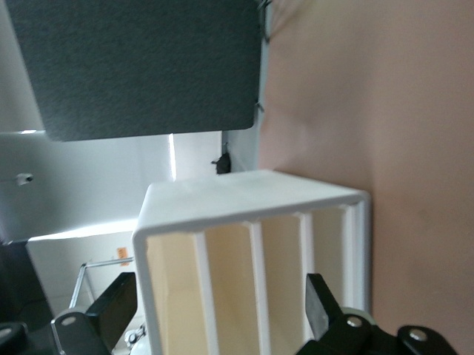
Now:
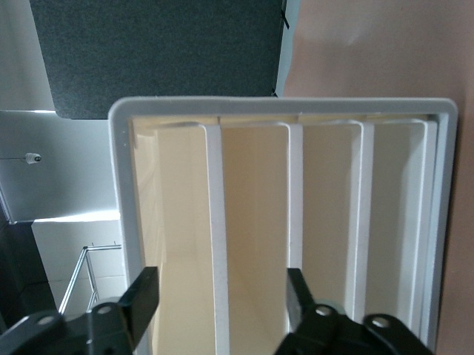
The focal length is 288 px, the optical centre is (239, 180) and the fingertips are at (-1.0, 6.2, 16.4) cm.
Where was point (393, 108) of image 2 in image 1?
[323, 204]
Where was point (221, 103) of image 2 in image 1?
[202, 221]
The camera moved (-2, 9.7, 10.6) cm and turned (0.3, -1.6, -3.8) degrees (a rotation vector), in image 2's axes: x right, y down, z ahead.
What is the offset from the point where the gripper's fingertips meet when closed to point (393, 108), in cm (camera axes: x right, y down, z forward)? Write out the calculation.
In image 1: (323, 204)
Lens distortion: small
Without the rotation = (323, 204) rotated by (-0.3, 1.6, 3.8) degrees = (330, 212)
Shift in y = 212 - 108 = 104 px
Pixels from centre = 212 - 180 = 32 px
Depth = (focal length · move down - pixels from centre · move ahead) / shift = (288 · 9.7 - 32 · 10.6) / 104 = (2793.6 - 339.2) / 104 = 2454.4 / 104 = 23.6 cm
Right of the camera ≈ 12.8 cm
Down from the camera ≈ -6.0 cm
From the fingertips = (right, down, depth) - fingertips = (12.8, -6.0, 23.6) - (-1.0, 6.2, 16.4) = (13.8, -12.2, 7.2) cm
Between the fingers? no
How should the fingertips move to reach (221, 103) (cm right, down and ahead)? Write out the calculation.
In image 1: (202, 221)
Lens distortion: small
Without the rotation = (202, 221) rotated by (-0.3, 1.6, 3.8) degrees = (207, 220)
Shift in y = 220 - 103 = 117 px
Pixels from centre = 220 - 180 = 40 px
Depth = (focal length · move down - pixels from centre · move ahead) / shift = (288 · 9.7 - 40 · 10.6) / 117 = (2793.6 - 424) / 117 = 2369.6 / 117 = 20.3 cm
Right of the camera = (x - centre x) · depth / focal length = (221 - 239) · 20.3 / 288 = -1.3 cm
Down from the camera = (y - centre y) · depth / focal length = (103 - 180) · 20.3 / 288 = -5.4 cm
From the fingertips = (right, down, depth) - fingertips = (-1.3, -5.4, 20.3) - (-1.0, 6.2, 16.4) = (-0.3, -11.6, 3.9) cm
Between the fingers? no
